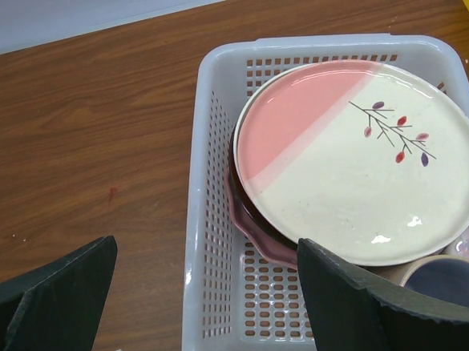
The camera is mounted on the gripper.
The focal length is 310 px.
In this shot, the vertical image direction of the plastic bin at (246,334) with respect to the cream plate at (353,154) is down.
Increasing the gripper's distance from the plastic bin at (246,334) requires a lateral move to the left.
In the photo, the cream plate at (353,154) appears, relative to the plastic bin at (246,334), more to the right.
